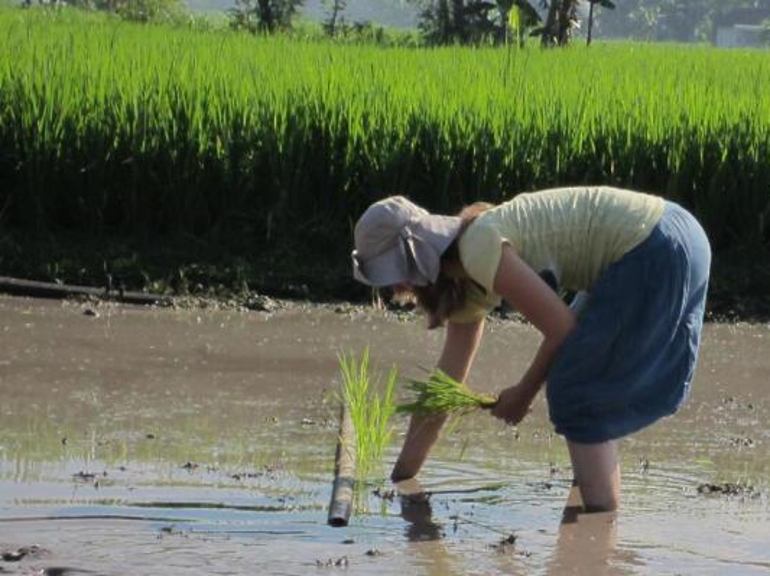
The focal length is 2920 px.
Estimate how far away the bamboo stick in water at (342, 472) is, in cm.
757.8
